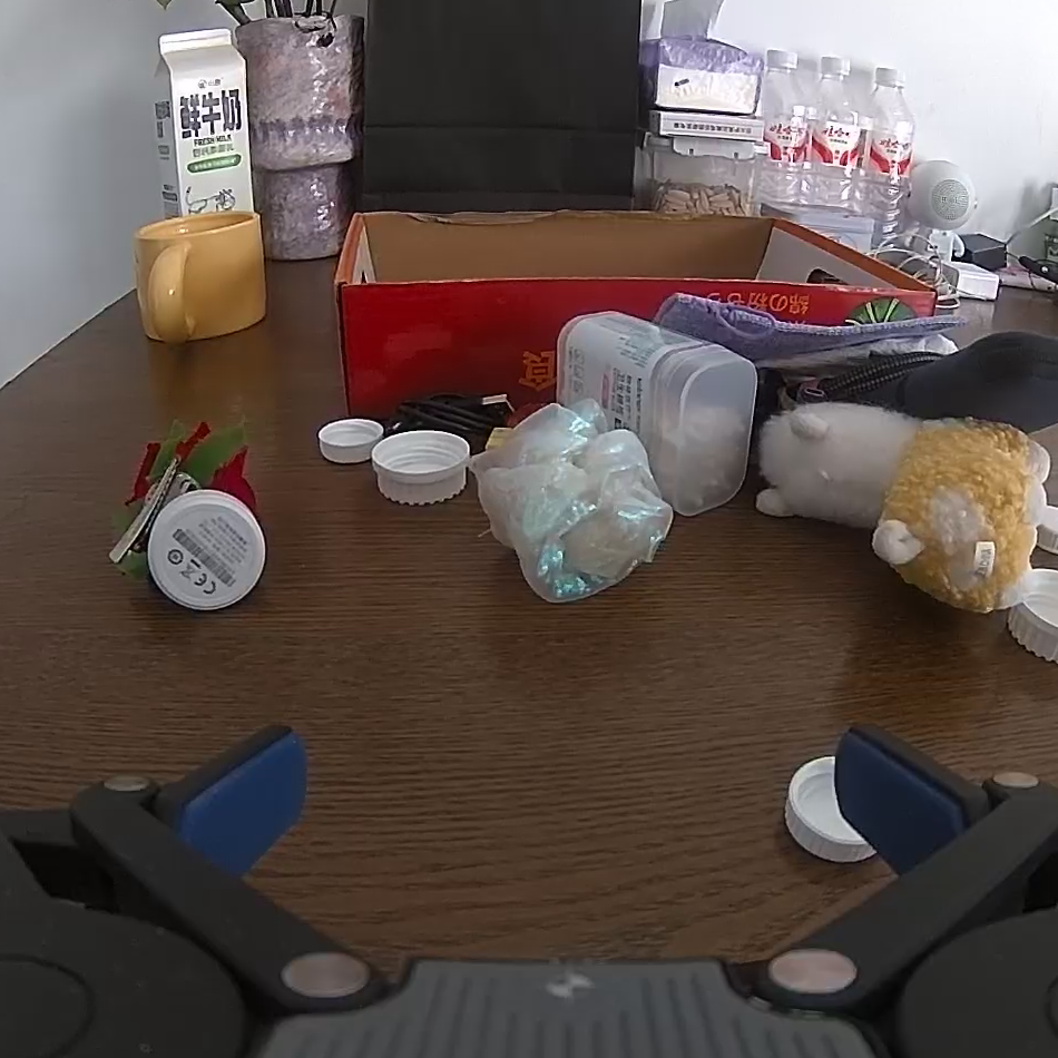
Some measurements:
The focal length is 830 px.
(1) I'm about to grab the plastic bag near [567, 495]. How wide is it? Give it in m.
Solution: about 0.056 m
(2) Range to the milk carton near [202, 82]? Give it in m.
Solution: about 0.593 m
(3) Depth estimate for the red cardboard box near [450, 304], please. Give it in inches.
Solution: about 14.9 in
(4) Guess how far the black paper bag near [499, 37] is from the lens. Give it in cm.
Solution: about 65.7 cm
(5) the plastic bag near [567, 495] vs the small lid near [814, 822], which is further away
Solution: the plastic bag
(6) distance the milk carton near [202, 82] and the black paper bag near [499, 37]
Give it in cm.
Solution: about 26.8 cm
